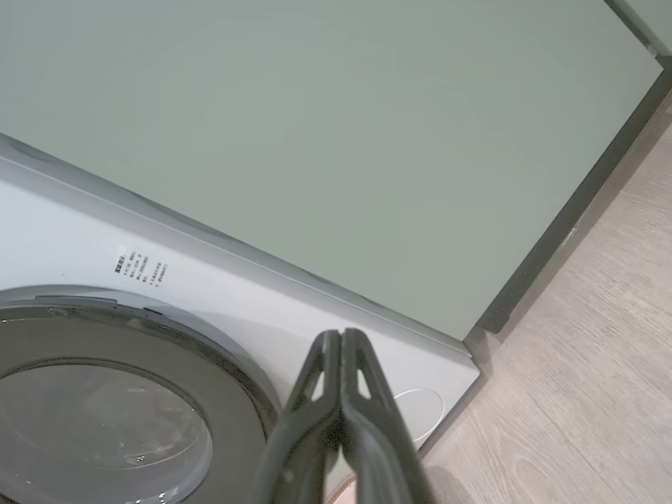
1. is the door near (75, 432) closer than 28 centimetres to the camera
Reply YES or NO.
NO.
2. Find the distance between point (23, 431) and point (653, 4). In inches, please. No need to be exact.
Somewhere around 37 inches.
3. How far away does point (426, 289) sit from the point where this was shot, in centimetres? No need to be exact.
It's 58 centimetres away.
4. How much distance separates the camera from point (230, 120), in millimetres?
Somewhere near 458 millimetres.
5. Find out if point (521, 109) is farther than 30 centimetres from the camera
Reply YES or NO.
YES.
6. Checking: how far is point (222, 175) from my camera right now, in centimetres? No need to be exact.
48 centimetres from the camera.
